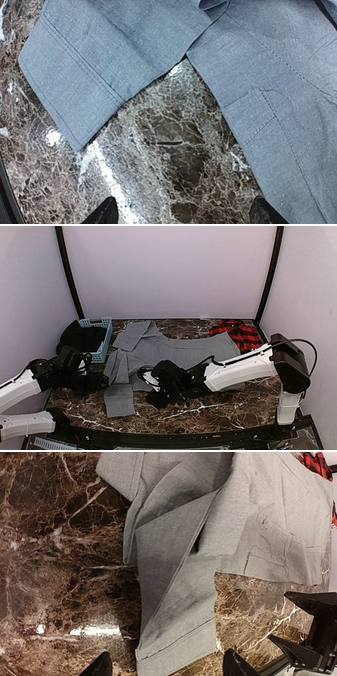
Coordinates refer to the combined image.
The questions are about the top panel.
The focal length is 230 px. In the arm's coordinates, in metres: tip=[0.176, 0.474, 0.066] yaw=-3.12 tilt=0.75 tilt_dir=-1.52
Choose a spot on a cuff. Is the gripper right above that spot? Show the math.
Cuff: at (69, 83)
Where the gripper would land: (186, 194)
Offset right in the image ≈ -0.089 m
Offset up in the image ≈ 0.078 m
Image right, in the arm's axes = (cos(yaw), sin(yaw)) = (cos(-3.12), sin(-3.12)) = (-1.000, -0.022)
Image up, in the arm's axes = (-sin(yaw), cos(yaw)) = (0.022, -1.000)
Move = offset right * image right + offset up * image up = -0.089 * (-1.000, -0.022) + 0.078 * (0.022, -1.000) = (0.091, -0.076) m
New position = tip + move = (0.176, 0.474) + (0.091, -0.076) = (0.267, 0.398) m
Length of the move = sqrt(0.091^2 + (-0.076)^2) = 0.119 m
Lined up (within 0.02 m)? 0.119 >= 0.02, so no
